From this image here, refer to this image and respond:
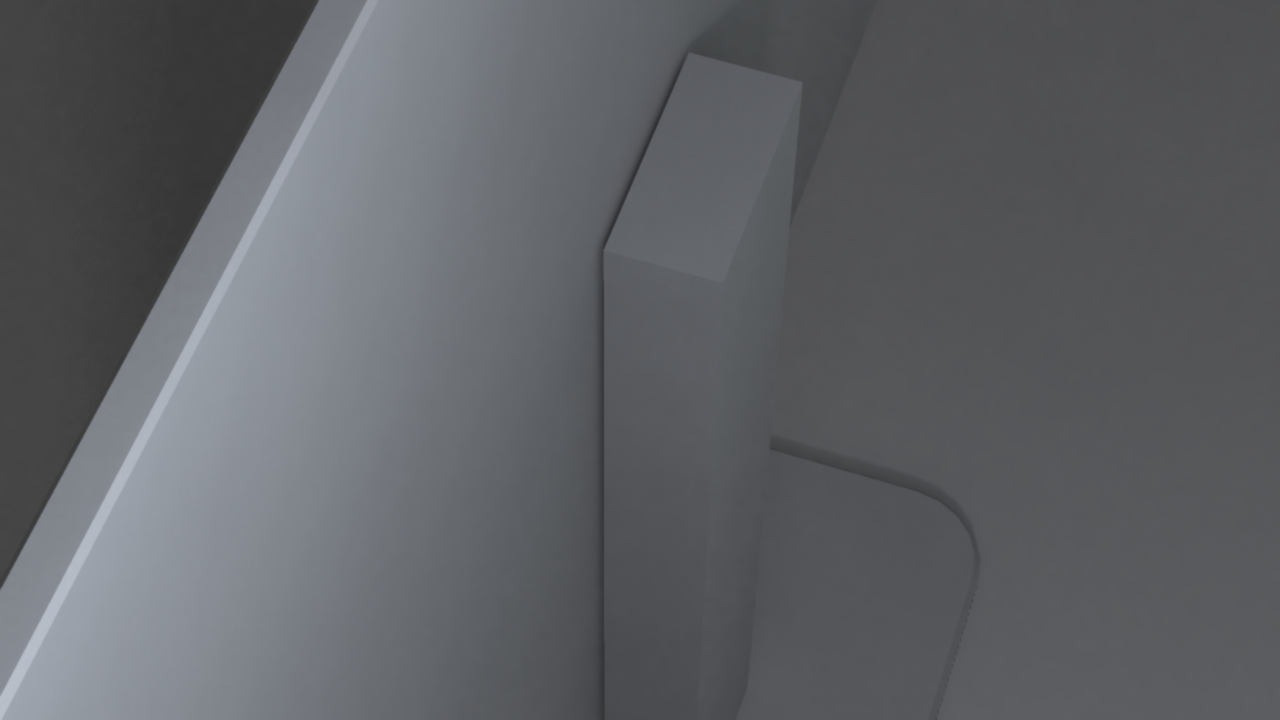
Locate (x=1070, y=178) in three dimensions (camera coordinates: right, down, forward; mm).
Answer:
(144, -61, 913)

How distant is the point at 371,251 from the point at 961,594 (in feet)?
1.47

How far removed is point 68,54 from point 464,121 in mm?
550

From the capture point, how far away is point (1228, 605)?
82.1 cm

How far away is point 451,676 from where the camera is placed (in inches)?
20.59

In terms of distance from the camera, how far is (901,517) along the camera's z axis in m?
0.82

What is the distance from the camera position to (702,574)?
25.01 inches

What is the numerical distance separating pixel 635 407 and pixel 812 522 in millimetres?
246

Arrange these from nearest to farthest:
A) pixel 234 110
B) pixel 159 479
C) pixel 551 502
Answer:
pixel 159 479
pixel 551 502
pixel 234 110

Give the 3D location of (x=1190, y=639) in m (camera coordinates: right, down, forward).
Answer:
(0.164, 0.083, 0.814)

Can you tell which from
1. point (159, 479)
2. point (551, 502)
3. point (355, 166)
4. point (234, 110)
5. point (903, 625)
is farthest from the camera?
point (234, 110)

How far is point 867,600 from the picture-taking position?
0.81m

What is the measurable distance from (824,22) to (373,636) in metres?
0.35

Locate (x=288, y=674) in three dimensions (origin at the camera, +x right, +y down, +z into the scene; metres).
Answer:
(-0.053, 0.047, 0.410)

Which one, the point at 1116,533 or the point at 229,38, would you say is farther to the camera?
the point at 229,38

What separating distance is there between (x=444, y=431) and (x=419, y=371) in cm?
2.9

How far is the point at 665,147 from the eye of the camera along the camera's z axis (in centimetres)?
56.0

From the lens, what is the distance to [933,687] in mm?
793

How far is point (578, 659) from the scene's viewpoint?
2.158ft

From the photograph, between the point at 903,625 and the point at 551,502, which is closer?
the point at 551,502

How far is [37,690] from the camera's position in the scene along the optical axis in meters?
0.31

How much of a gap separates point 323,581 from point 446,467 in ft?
0.20

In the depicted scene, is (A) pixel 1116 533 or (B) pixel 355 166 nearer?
(B) pixel 355 166
